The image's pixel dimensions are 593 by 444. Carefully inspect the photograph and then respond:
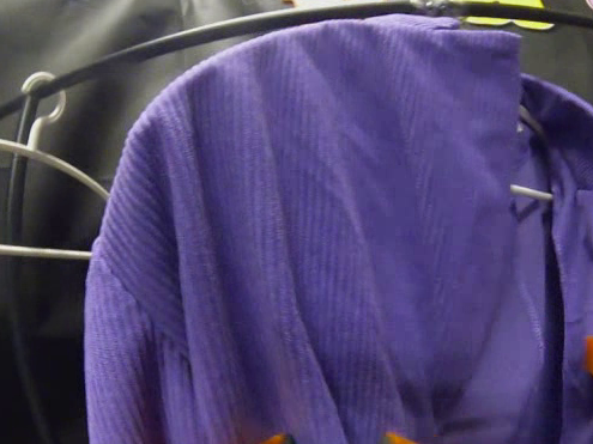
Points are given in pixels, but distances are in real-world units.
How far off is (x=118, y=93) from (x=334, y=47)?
0.537m

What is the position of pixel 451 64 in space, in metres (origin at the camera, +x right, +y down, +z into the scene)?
(0.064, -0.080, 0.144)

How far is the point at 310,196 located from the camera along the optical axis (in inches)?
4.63

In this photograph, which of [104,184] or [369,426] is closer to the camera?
[369,426]

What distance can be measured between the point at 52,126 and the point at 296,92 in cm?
45.8

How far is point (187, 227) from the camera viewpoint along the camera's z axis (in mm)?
105

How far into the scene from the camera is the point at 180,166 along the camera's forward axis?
0.353ft

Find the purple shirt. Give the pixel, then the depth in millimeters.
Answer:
(338, 231), 117 millimeters

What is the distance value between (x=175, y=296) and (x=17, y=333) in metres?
0.228

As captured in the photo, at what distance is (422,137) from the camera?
14.0cm

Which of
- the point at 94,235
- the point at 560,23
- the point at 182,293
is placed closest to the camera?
the point at 182,293

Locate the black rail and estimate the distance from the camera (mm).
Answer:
[291, 18], 248 mm

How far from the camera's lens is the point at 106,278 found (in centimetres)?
10.6

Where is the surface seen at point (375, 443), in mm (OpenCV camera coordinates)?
(24, 82, 103)

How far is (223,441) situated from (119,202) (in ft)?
0.286

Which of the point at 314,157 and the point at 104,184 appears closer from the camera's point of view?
the point at 314,157

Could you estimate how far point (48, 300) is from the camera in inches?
15.55

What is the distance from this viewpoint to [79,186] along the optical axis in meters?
0.470

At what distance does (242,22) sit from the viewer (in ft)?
0.826
